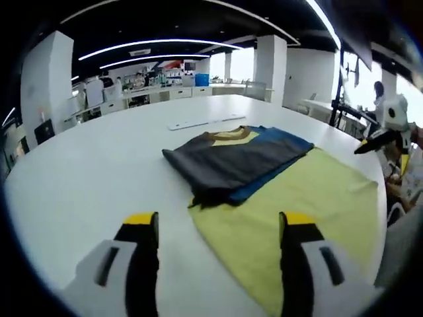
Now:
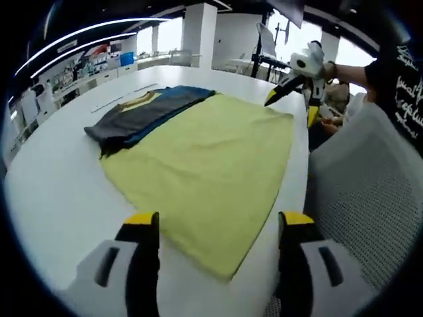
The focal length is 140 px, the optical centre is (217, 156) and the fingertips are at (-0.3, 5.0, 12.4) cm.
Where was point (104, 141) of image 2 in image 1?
[205, 190]
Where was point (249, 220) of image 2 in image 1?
out of view
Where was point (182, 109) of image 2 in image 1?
[289, 164]
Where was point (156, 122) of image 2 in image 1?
[265, 176]
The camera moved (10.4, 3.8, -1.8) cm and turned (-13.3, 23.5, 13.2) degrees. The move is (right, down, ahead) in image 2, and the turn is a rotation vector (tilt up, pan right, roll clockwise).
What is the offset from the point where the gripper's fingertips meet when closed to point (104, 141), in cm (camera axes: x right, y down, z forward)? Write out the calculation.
Match in image 1: (205, 190)
Lens distortion: too large to triangulate
Estimated depth ≈ 17.6 cm
Right of the camera ≈ -18.8 cm
Down from the camera ≈ -2.5 cm
From the fingertips = (right, down, depth) − fingertips = (-18.8, -2.5, 17.6) − (-0.3, 5.0, 12.4) = (-18.5, -7.5, 5.2) cm
Would closing now pinch that exact spot? no
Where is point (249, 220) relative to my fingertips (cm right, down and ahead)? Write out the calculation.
Match in image 1: out of view, so can't triangulate
Estimated depth ≈ 13.6 cm
Right of the camera ≈ 3.4 cm
Down from the camera ≈ 6.8 cm
From the fingertips = (right, down, depth) − fingertips = (3.4, 6.8, 13.6) − (-0.3, 5.0, 12.4) = (3.7, 1.8, 1.2) cm
Would closing now pinch that exact spot? maybe
